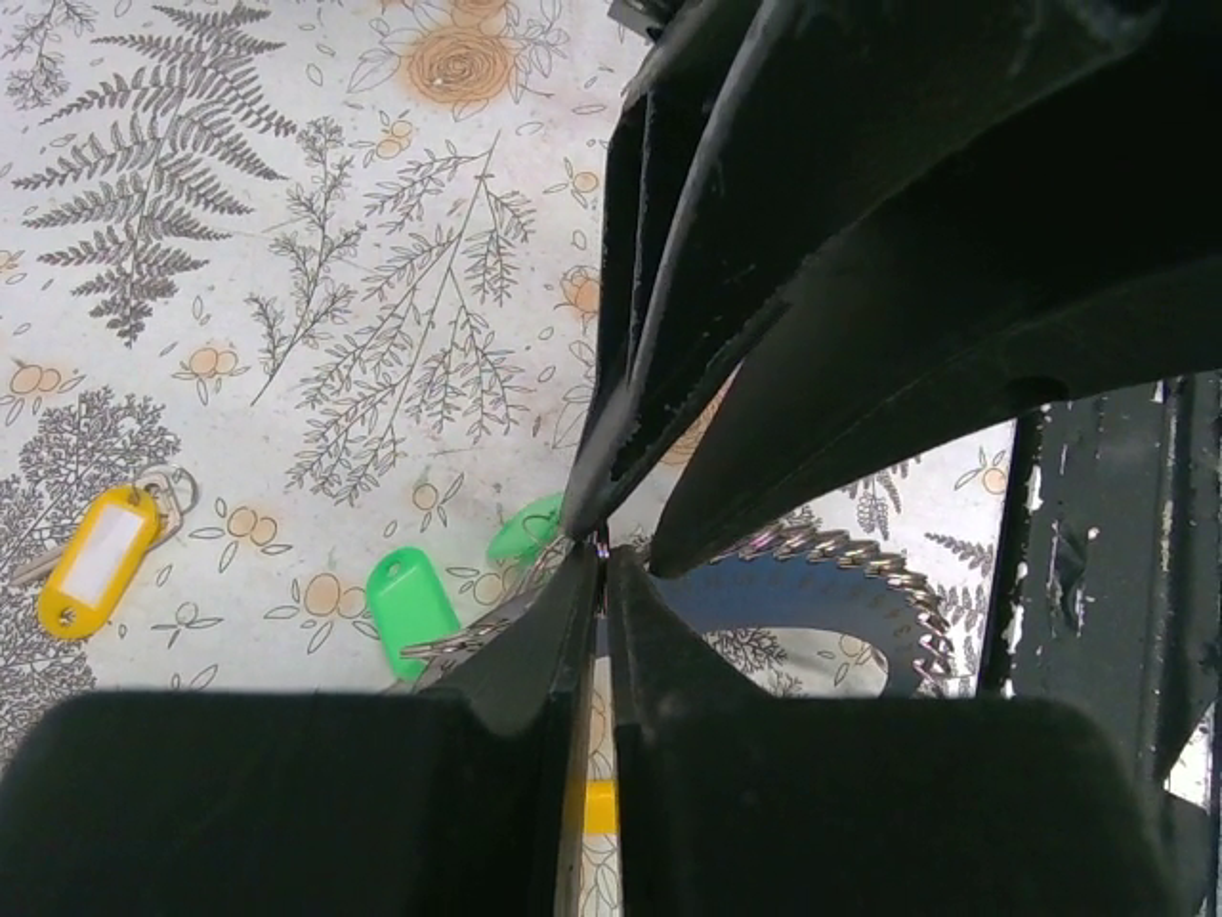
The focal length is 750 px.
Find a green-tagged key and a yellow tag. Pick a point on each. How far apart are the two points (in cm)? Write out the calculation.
Green-tagged key: at (405, 593), depth ~ 21.9 cm
Yellow tag: at (104, 554), depth ~ 22.5 cm
Gap across the image ~ 9.5 cm
Depth gap = 22.5 - 21.9 = 0.6 cm
Total distance = sqrt(gap across the image**2 + depth gap**2) = sqrt(9.5**2 + 0.6**2) = 9.5 cm
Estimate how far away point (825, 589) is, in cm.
18.5
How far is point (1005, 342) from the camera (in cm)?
8.3
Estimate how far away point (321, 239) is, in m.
0.27
